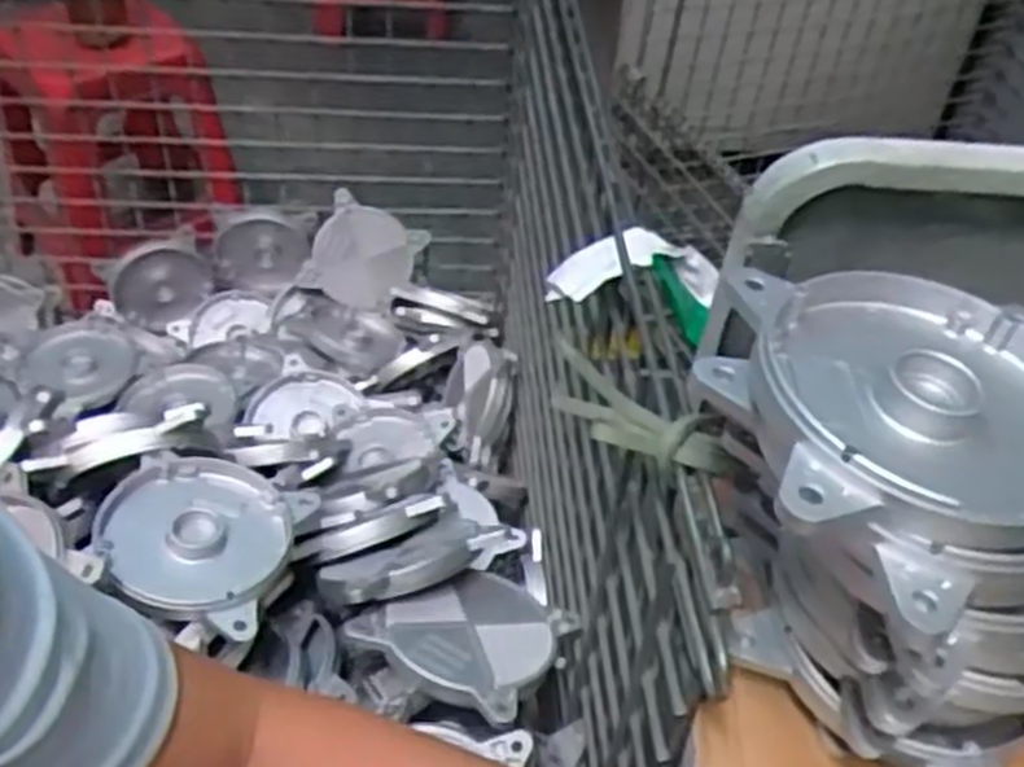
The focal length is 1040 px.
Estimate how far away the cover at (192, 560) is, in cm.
76.4
